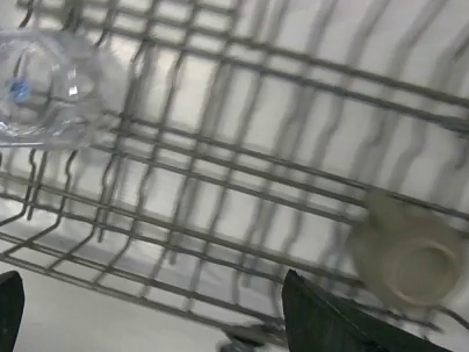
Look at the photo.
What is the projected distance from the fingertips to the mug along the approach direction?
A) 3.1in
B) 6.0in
A
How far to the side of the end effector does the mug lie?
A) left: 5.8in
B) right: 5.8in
B
